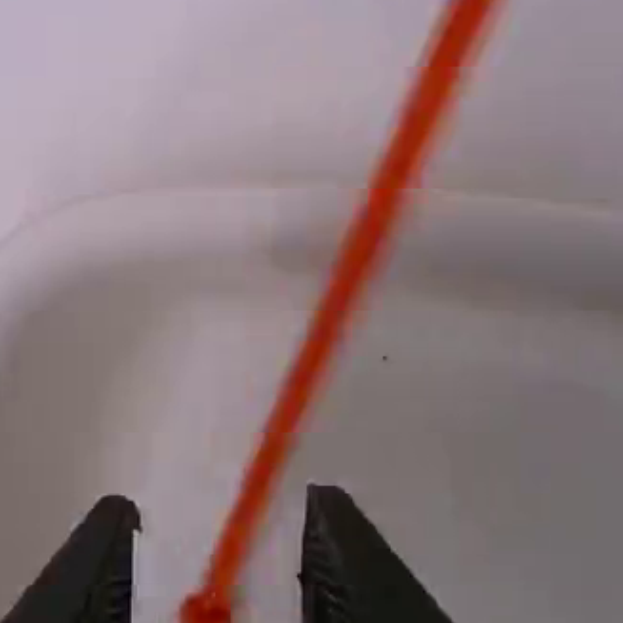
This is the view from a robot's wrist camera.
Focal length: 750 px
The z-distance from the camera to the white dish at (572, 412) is 0.128 metres.
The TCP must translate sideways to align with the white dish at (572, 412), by 0.060 metres right.
